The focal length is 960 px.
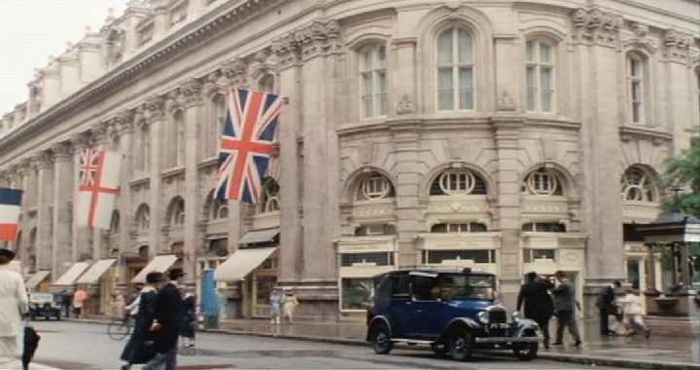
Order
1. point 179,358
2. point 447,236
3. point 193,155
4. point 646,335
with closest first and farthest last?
point 179,358, point 646,335, point 447,236, point 193,155

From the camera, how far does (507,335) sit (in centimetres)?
1997

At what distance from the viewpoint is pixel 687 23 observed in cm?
3969

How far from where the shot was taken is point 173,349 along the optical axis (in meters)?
12.6

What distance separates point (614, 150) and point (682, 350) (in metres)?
15.8

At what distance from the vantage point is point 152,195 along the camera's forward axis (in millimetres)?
49406

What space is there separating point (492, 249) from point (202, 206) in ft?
54.4

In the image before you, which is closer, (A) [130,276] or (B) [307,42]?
(B) [307,42]

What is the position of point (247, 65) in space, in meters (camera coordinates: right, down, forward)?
(-4.49, -5.21, 42.03)

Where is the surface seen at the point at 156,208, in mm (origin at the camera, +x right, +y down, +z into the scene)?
(-9833, 1208, 48688)

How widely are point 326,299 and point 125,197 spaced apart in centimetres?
2128

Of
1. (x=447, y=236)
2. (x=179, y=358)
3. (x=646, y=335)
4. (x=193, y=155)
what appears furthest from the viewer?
(x=193, y=155)

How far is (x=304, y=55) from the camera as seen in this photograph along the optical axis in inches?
1475

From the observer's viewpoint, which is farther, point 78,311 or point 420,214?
point 78,311

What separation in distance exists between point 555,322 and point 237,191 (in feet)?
40.2

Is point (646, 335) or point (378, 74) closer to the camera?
point (646, 335)

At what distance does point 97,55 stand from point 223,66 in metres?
21.9

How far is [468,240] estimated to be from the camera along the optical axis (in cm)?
3319

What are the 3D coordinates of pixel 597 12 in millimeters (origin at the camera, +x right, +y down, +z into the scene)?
(9090, -6340, 35281)

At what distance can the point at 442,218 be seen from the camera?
3369 centimetres

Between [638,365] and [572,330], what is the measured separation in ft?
16.3

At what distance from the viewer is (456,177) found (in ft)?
112

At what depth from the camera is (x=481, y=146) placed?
111 feet
